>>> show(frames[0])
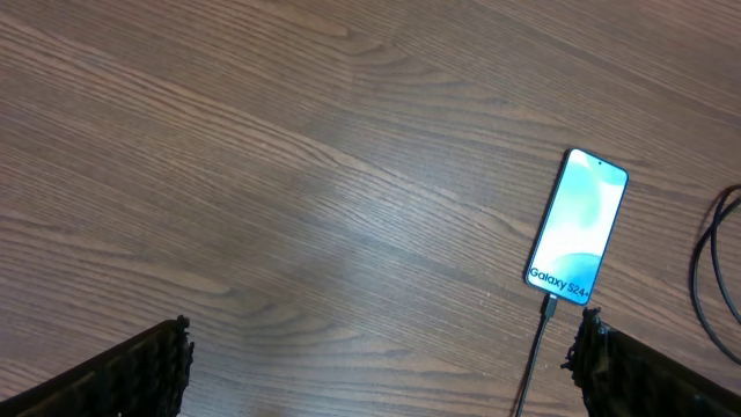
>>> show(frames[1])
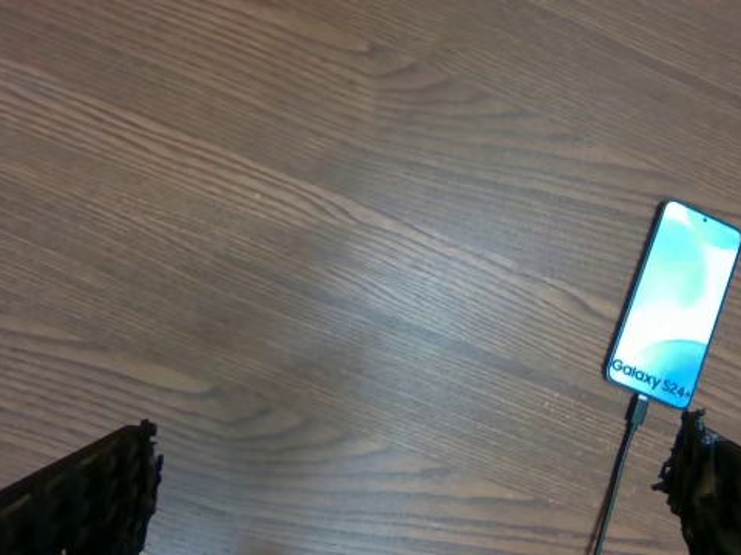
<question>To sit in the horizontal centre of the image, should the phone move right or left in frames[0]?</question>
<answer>left</answer>
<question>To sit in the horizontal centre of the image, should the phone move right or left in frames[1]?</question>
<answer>left</answer>
